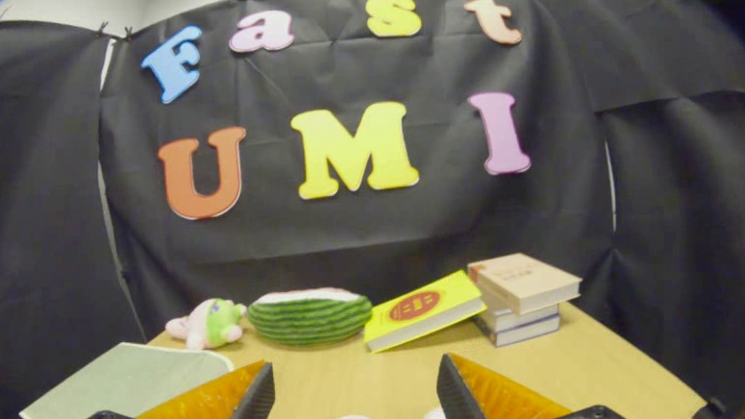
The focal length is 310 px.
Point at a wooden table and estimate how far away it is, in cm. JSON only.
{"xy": [592, 368], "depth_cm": 37.0}
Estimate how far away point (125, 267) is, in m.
0.969
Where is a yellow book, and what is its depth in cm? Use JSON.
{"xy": [423, 308], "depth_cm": 65.6}
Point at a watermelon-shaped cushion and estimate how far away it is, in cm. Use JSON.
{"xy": [310, 315], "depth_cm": 65.6}
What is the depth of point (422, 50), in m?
0.881
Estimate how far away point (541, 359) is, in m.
0.457
